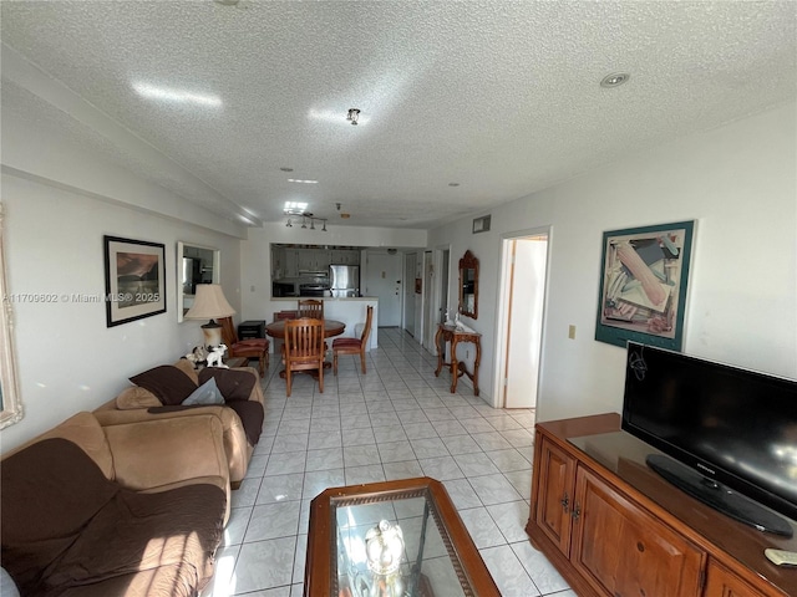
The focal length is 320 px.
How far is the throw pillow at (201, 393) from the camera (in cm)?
242.8
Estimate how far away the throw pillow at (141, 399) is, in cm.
205.7
